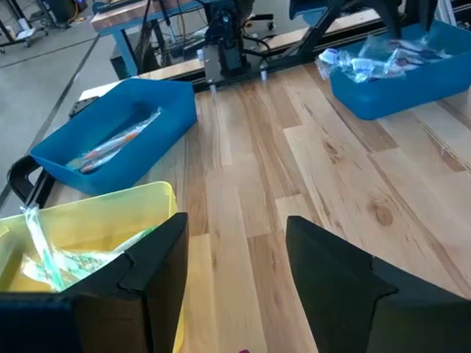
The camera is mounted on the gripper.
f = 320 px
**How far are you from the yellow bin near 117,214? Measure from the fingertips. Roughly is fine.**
Roughly 33 cm

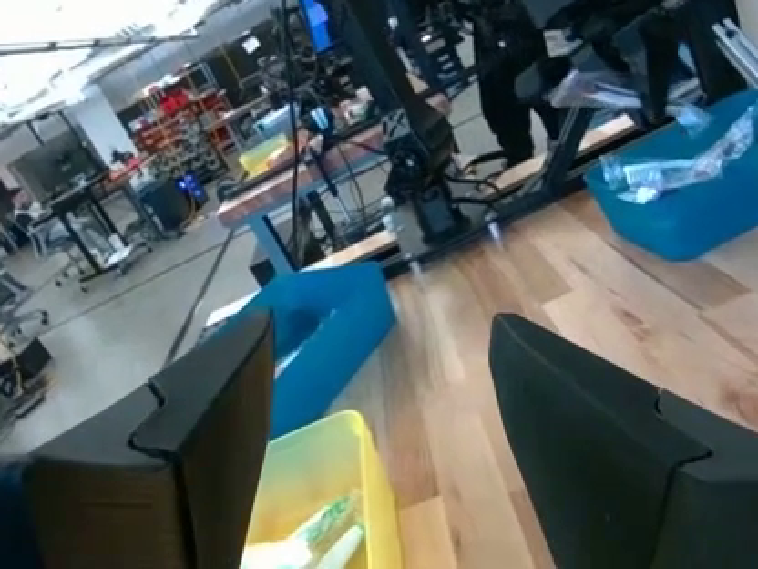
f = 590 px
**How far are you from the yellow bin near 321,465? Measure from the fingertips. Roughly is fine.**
Roughly 36 cm

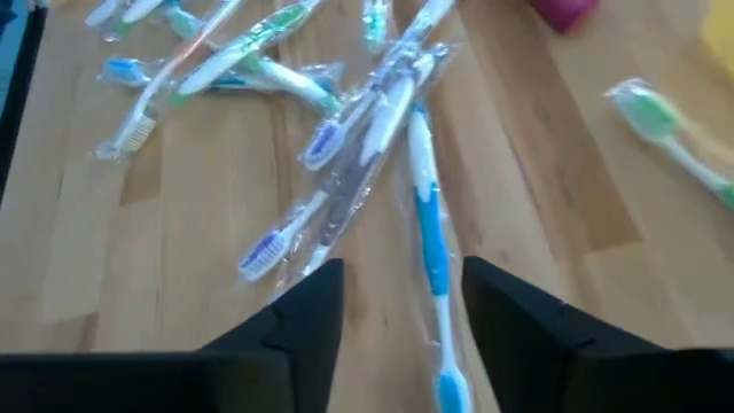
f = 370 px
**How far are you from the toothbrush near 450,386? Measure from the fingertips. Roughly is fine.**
Roughly 9 cm

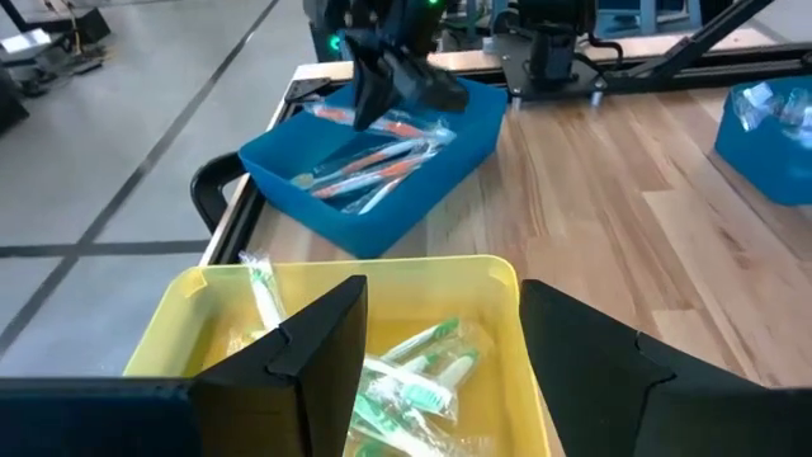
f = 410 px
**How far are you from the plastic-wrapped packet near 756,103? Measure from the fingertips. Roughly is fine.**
Roughly 42 cm

